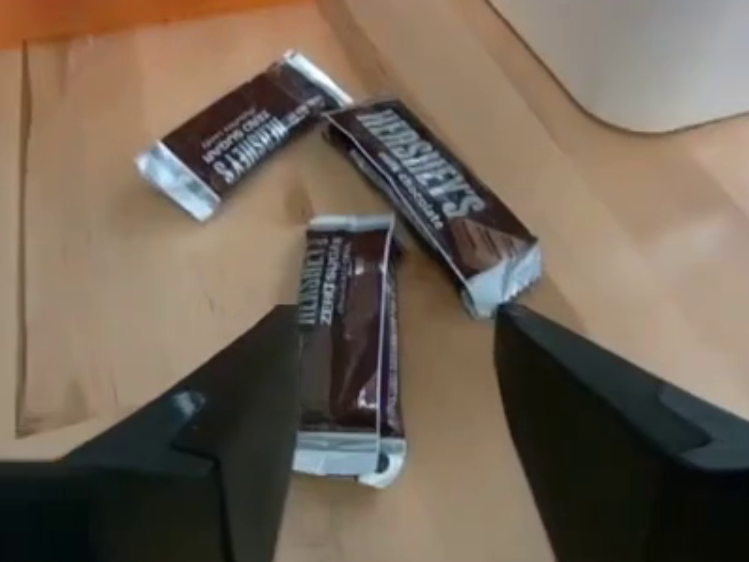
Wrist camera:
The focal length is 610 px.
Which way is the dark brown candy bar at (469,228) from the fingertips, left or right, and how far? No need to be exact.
Approximately 0.02 metres right.
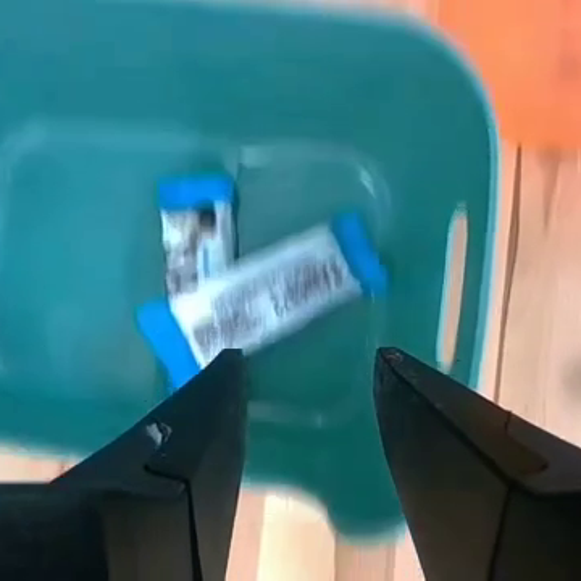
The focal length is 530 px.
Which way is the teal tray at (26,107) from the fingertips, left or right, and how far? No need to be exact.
Approximately 0.11 metres left.
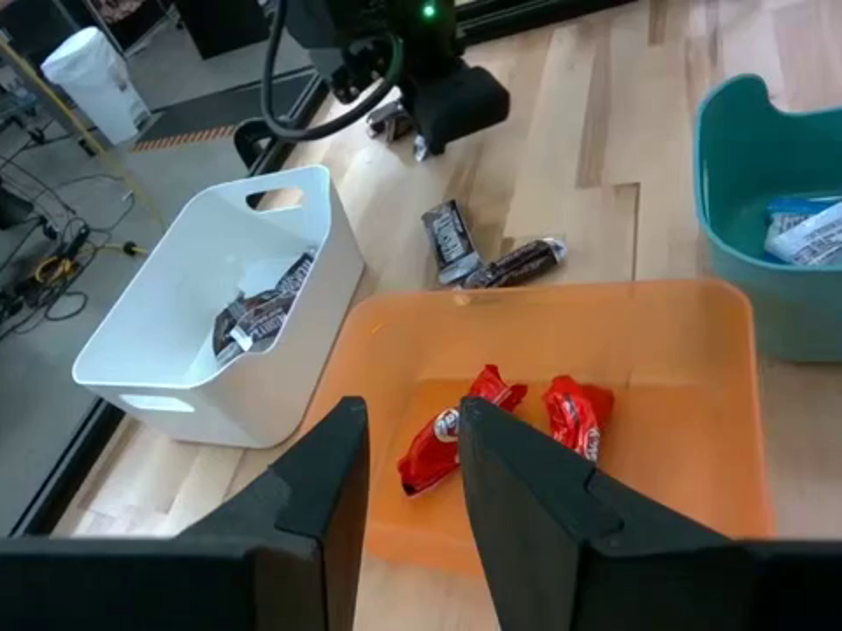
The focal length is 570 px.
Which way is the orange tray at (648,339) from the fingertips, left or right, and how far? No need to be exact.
Approximately 0.12 metres right.
